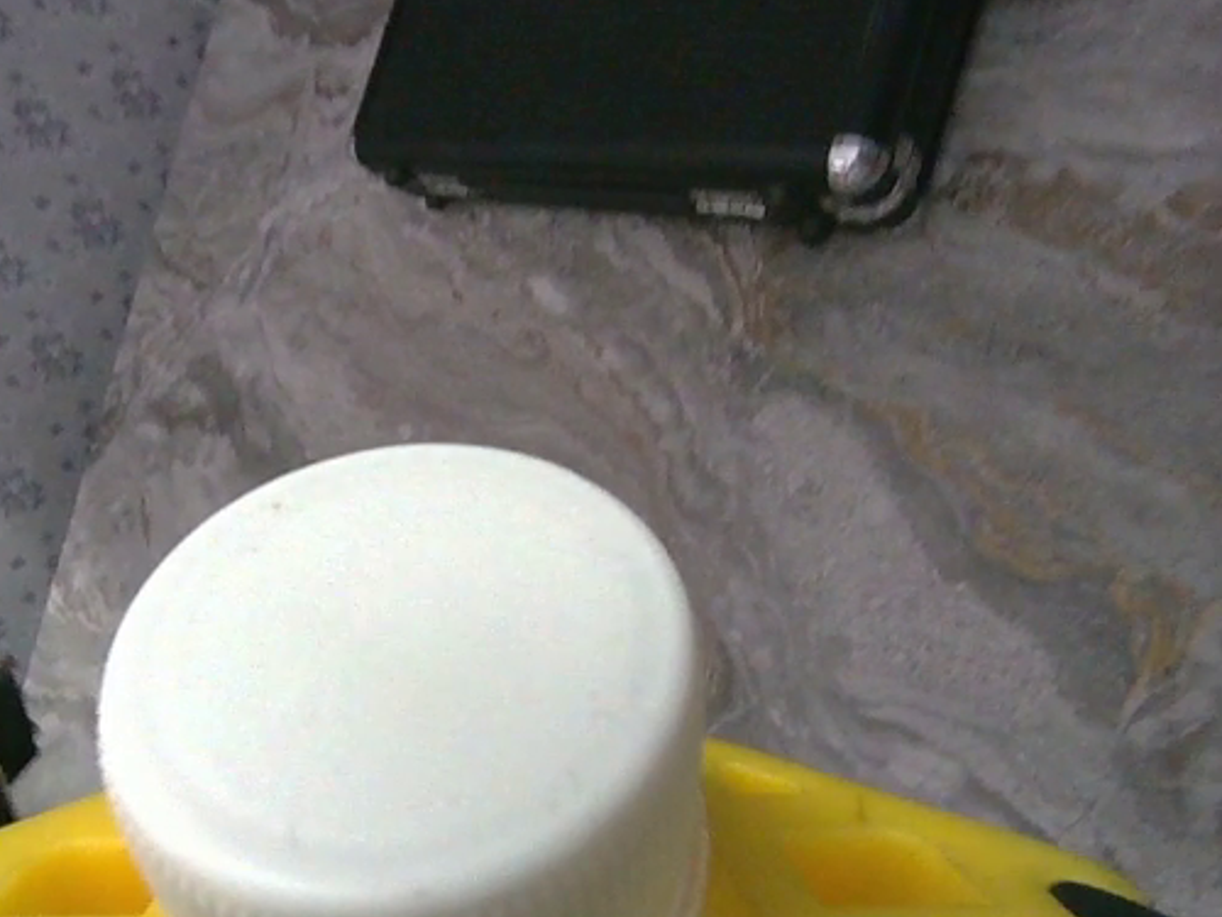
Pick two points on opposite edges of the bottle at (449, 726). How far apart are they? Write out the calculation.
Physical size: about 3.6 cm
Opposite edges: (98, 726), (702, 726)
Size in pixels = 702 - 98 = 604 px
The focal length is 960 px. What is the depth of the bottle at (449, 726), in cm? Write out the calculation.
Distance = focal length * physical size / size in pixels = 960 * 3.6 / 604 = 5.7 cm
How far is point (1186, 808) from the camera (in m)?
0.281
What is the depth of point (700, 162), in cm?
37.3
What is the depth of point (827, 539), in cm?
36.9
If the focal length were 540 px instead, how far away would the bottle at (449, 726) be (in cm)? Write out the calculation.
Distance = focal length * physical size / size in pixels = 540 * 3.6 / 604 = 3.2 cm
